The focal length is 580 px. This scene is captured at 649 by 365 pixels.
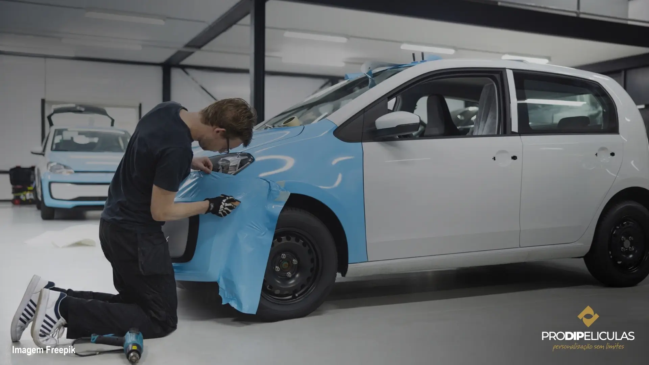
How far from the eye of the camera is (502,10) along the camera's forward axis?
9.80 meters

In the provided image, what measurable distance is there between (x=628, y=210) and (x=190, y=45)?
1156cm

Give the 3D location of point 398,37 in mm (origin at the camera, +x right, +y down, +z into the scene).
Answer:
(1607, -3159, 12547)

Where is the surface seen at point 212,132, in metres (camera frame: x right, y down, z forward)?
(-0.54, -0.24, 2.78)

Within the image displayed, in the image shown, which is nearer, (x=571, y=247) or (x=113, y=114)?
(x=571, y=247)

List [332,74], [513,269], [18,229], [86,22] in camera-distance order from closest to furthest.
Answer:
[513,269], [18,229], [86,22], [332,74]

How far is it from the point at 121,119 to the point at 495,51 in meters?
10.1

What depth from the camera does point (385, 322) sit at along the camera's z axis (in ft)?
10.3

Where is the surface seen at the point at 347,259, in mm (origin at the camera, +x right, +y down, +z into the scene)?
(131, 431, 3219)

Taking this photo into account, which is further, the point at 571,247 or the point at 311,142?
the point at 571,247

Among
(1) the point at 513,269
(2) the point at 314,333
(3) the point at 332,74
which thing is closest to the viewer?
(2) the point at 314,333

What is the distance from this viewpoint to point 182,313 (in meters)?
3.32

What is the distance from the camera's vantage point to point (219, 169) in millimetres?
3143

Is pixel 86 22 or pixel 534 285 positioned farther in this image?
pixel 86 22

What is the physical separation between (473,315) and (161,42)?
11708mm

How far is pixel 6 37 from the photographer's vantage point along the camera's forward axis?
1273cm

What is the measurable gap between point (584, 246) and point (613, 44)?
11.0m

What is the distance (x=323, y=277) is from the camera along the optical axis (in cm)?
315

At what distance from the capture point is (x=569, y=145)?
385 centimetres

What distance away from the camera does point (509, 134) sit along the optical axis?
368 centimetres

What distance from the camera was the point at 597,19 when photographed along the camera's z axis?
11.0 m

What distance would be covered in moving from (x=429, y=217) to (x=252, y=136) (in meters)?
1.12

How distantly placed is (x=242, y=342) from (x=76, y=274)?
2311mm
